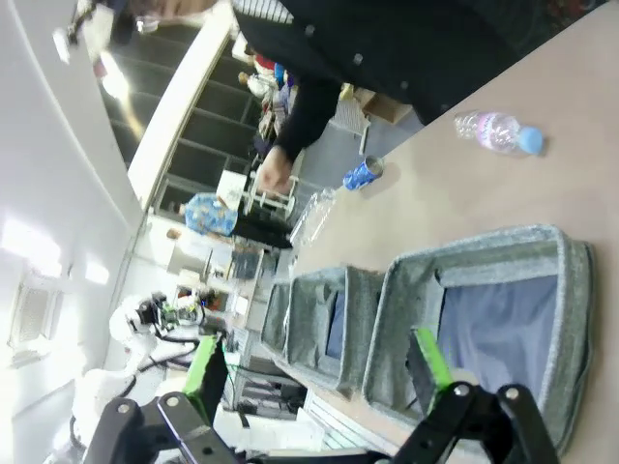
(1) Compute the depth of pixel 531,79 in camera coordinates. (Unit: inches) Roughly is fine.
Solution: about 16in
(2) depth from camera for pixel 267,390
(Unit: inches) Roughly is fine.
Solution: about 106in
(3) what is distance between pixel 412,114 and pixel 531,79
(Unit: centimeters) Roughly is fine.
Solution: about 233cm
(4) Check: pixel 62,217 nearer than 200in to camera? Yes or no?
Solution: yes
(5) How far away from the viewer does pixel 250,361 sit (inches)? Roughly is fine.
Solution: about 97in
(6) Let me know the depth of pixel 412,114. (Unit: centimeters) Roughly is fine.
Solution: about 255cm
